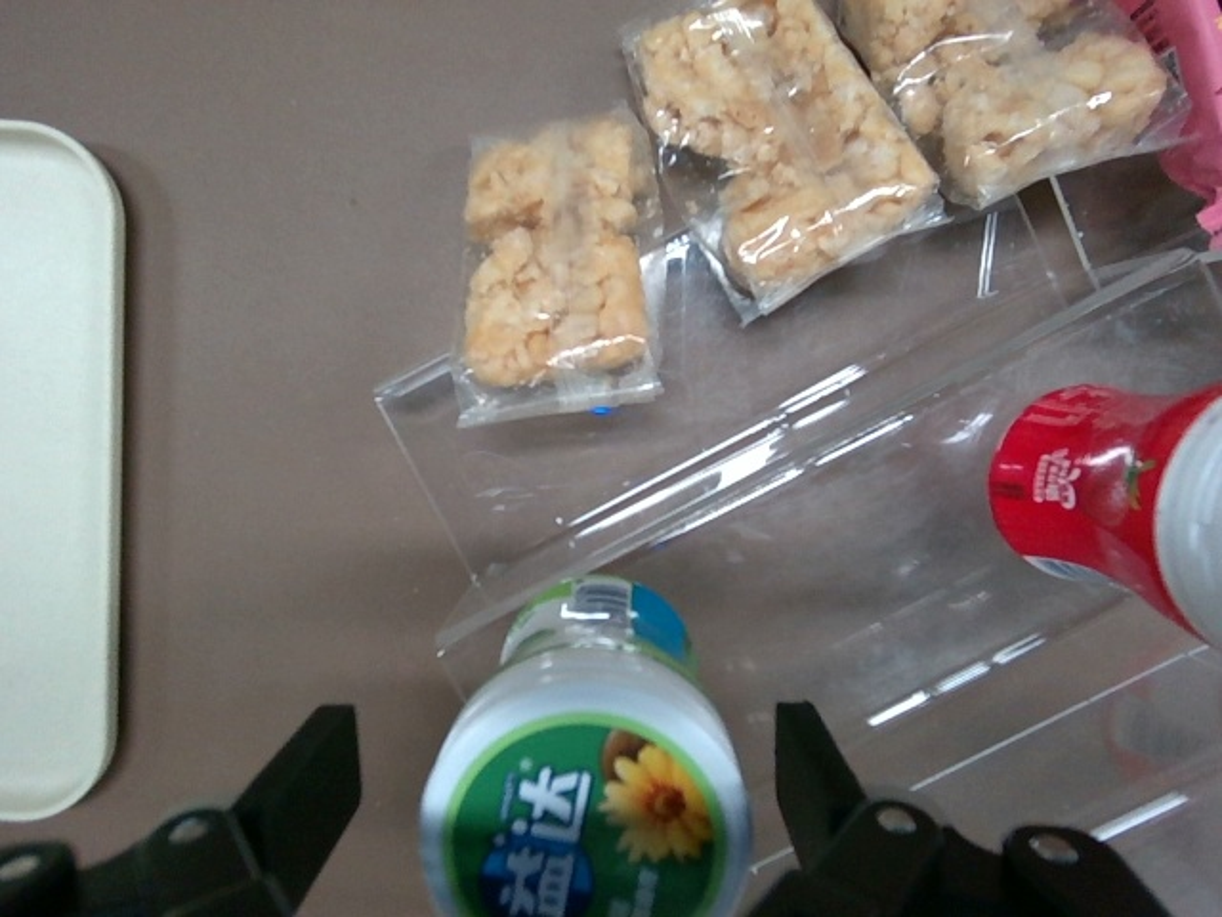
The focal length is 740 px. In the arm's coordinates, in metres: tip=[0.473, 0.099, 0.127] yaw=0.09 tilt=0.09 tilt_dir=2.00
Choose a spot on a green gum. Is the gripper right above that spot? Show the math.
Green gum: pixel (587, 799)
Spot straight below the gripper: (573, 712)
Error right in the image ≈ 0.006 m
Error up in the image ≈ 0.000 m
Image right, in the arm's axes = (cos(yaw), sin(yaw)) = (cos(0.09), sin(0.09)) = (0.996, 0.090)
Image up, in the arm's axes = (-sin(yaw), cos(yaw)) = (-0.090, 0.996)
Move = error right × image right + error up × image up = 0.006 × (0.996, 0.090) + 0.000 × (-0.090, 0.996) = (0.006, 0.001) m
Goal = tip + move = (0.473, 0.099) + (0.006, 0.001) = (0.479, 0.100) m
Distance to move = √(0.006² + 0.001²) = 0.006 m
Lined up (within 0.02 m)? 0.006 < 0.02, so yes
